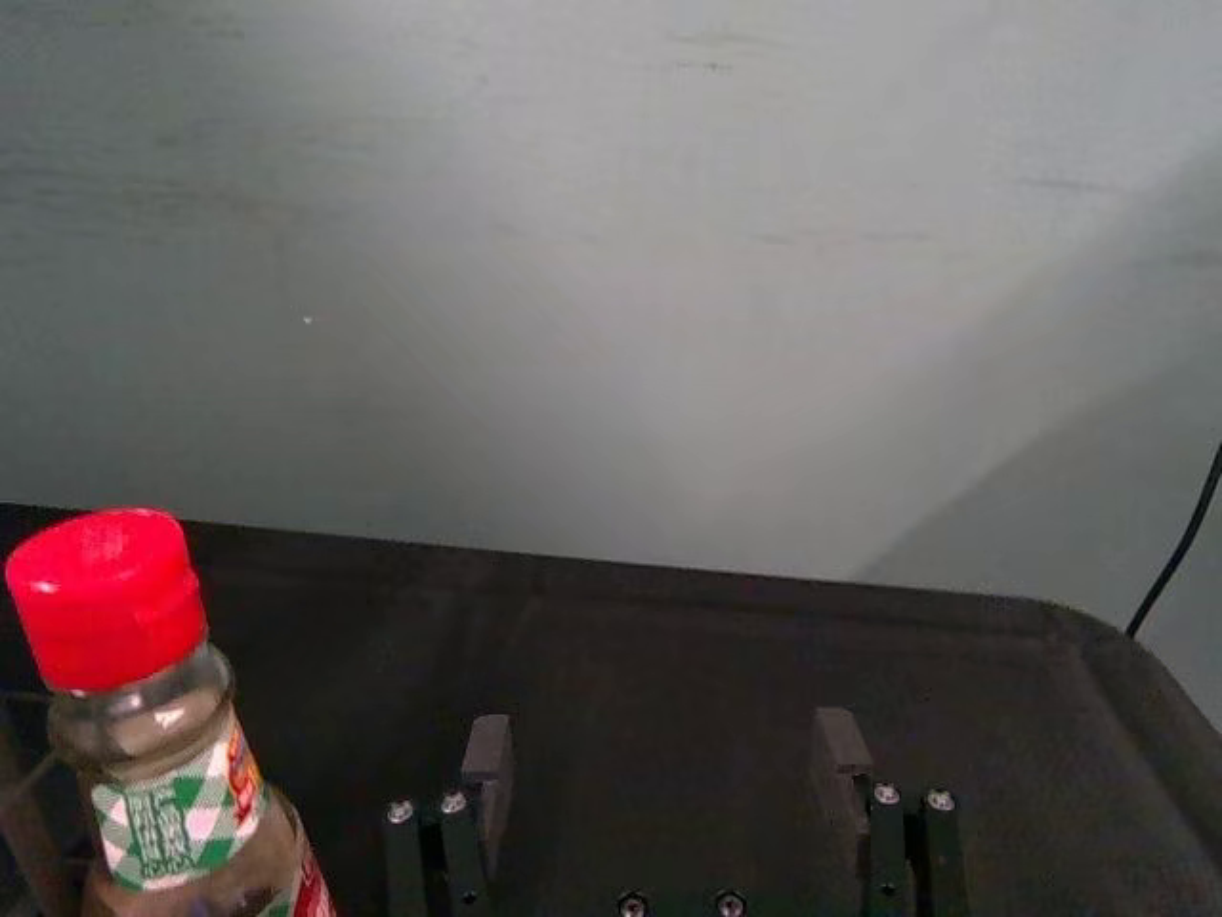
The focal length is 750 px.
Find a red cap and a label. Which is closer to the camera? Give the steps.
Red cap: at (104, 587), depth ~ 13.4 cm
Label: at (176, 826), depth ~ 15.8 cm
Compare the depths: 13.4 < 15.8
Answer: red cap
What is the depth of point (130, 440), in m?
0.78
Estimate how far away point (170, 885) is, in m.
0.16
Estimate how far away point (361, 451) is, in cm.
75.7
